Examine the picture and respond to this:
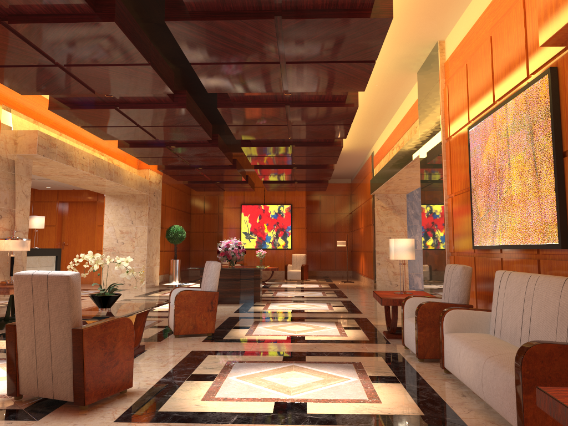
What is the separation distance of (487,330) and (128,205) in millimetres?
11966

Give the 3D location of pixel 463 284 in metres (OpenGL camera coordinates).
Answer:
(1.85, -0.94, -5.06)

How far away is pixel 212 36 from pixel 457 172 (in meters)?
3.62

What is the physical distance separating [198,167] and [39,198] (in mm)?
6272

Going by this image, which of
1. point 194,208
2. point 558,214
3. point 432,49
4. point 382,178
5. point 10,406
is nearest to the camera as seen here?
point 10,406

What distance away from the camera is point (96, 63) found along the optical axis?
5746 mm

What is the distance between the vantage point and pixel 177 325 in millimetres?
6251

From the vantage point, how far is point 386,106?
10565 mm

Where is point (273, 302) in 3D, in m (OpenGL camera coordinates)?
(-0.22, -2.33, -10.50)

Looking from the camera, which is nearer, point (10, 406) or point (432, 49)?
point (10, 406)

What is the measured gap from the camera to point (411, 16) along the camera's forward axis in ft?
21.3

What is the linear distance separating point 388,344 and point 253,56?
3.72 metres

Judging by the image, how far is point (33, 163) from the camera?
9.34 m

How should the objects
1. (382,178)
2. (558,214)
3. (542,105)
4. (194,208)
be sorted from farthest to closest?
(194,208) > (382,178) > (542,105) > (558,214)

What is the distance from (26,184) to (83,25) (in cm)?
499

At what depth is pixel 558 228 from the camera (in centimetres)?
382

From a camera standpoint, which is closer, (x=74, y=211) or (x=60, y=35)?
(x=60, y=35)

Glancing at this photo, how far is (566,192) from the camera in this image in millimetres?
3813

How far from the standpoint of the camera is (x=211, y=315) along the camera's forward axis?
252 inches

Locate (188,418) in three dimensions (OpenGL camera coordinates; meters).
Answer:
(-0.64, -1.50, -3.28)

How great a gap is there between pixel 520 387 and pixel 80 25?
4734mm

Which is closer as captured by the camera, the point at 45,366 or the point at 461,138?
the point at 45,366

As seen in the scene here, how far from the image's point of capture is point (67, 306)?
344 cm
